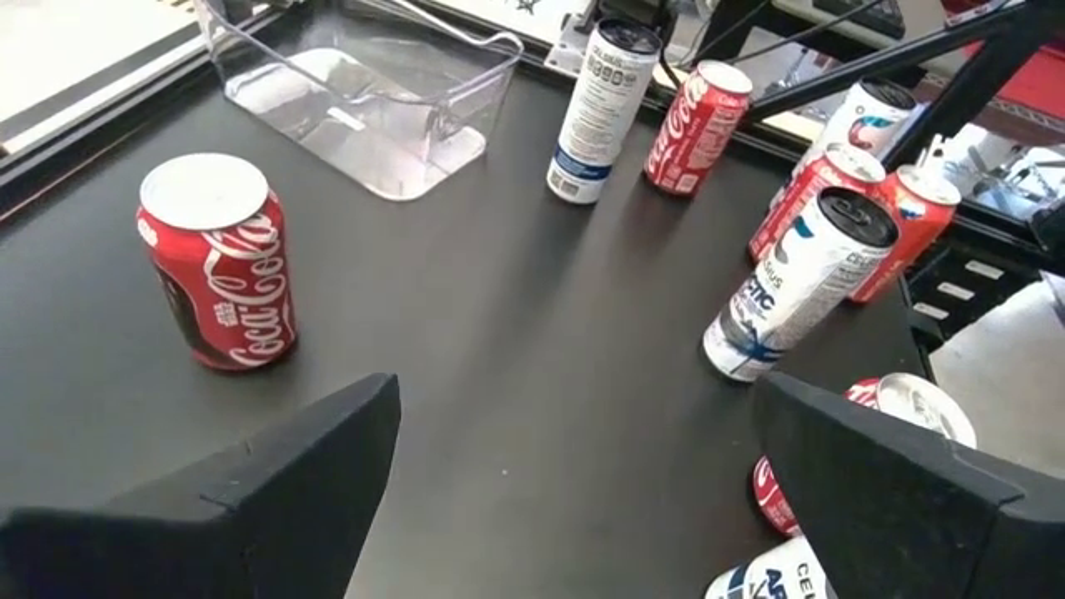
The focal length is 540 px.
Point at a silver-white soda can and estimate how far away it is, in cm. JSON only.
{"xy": [623, 50], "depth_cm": 41.0}
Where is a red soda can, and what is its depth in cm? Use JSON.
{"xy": [919, 197], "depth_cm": 45.0}
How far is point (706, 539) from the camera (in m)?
0.343
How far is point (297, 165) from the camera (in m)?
0.472
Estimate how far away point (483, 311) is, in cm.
41.7
